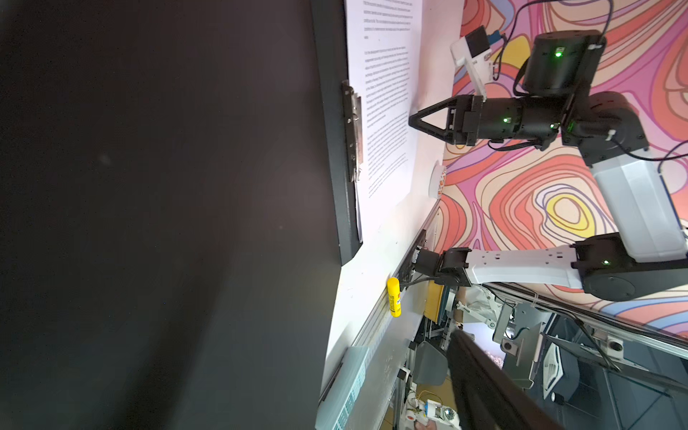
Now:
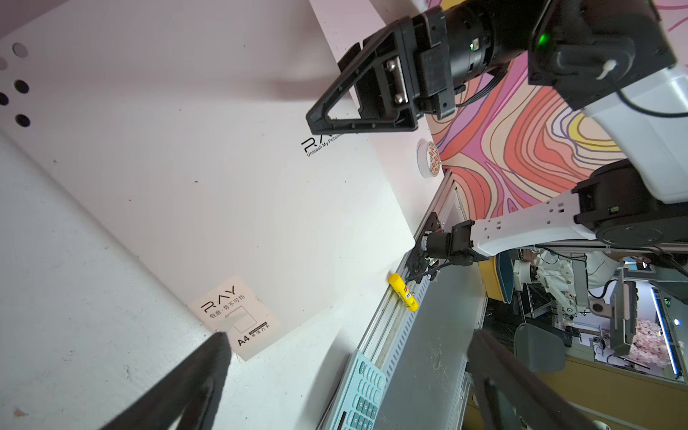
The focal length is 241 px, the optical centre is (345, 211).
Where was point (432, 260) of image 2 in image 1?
[415, 273]
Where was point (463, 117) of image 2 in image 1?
[471, 157]
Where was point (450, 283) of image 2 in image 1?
[409, 298]
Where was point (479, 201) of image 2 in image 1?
[452, 233]
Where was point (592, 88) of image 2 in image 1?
moved
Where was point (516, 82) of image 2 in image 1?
[528, 147]
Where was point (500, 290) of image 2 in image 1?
[437, 312]
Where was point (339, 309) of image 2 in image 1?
[355, 300]
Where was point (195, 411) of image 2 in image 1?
on the gripper
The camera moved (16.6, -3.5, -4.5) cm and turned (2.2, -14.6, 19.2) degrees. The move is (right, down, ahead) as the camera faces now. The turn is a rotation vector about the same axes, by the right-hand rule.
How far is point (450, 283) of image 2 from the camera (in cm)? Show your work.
Same point in image 1: (409, 298)
Lens distortion: small
With the camera's turn undone = (409, 298) rotated by (-2.2, 14.6, -19.2) degrees = (514, 279)
Parallax in x = 514 - 450 = 64 px
Pixels from centre = 514 - 345 = 169 px
Depth = (focal length * move right - pixels from centre * move ahead) / parallax = (241 * 16.6 - 169 * (-4.5)) / 64 = (4000.6 - (-760.5)) / 64 = 4761.1 / 64 = 74.4 cm
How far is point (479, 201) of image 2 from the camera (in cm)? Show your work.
Same point in image 1: (452, 233)
Lens distortion: small
With the camera's turn undone = (452, 233) rotated by (-2.2, 14.6, -19.2) degrees = (539, 193)
Parallax in x = 539 - 479 = 60 px
Pixels from centre = 539 - 345 = 194 px
Depth = (focal length * move right - pixels from centre * move ahead) / parallax = (241 * 16.6 - 194 * (-4.5)) / 60 = (4000.6 - (-873)) / 60 = 4873.6 / 60 = 81.2 cm
